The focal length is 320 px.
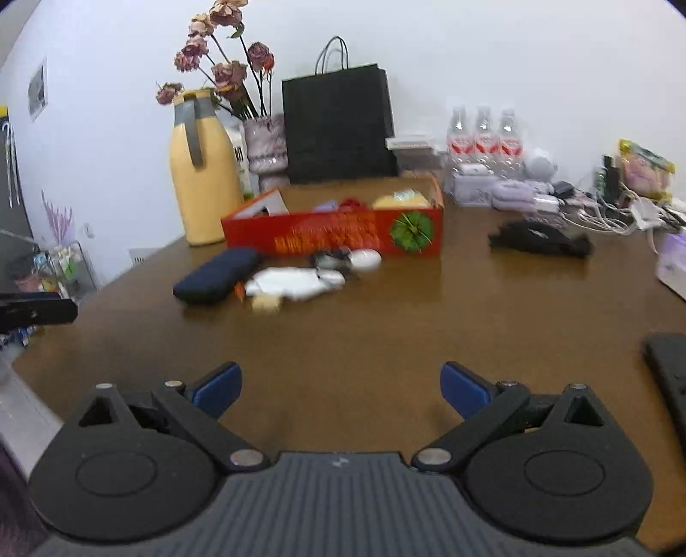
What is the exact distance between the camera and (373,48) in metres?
0.628

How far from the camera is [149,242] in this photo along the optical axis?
3.904 ft

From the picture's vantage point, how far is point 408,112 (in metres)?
0.692

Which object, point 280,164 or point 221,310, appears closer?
point 221,310

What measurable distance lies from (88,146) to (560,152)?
5.953ft

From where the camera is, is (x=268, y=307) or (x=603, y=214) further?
(x=603, y=214)

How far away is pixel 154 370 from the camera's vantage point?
0.271 metres

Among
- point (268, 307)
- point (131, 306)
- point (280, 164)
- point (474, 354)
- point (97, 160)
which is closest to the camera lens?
point (474, 354)

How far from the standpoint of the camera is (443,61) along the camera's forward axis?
597 millimetres

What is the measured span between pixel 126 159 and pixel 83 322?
0.999 meters

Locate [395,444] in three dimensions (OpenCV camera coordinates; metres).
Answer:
(0.034, 0.100, 0.186)

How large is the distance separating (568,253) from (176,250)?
0.699 meters

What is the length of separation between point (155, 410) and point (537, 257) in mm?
459

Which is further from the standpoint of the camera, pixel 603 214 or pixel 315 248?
pixel 603 214

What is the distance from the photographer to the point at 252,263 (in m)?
0.429

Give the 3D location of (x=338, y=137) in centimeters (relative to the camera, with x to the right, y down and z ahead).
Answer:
(-1.2, -34.4, 67.5)

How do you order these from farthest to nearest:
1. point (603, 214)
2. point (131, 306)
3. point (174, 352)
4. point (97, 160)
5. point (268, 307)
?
1. point (97, 160)
2. point (603, 214)
3. point (131, 306)
4. point (268, 307)
5. point (174, 352)

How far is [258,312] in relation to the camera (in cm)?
34.7

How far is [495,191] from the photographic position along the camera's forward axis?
1.911ft

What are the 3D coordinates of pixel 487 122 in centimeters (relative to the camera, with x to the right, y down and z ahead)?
(34.3, -39.3, 63.2)

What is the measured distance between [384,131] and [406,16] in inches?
13.26

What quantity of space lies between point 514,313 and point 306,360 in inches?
8.11

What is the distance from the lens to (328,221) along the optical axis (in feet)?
1.385
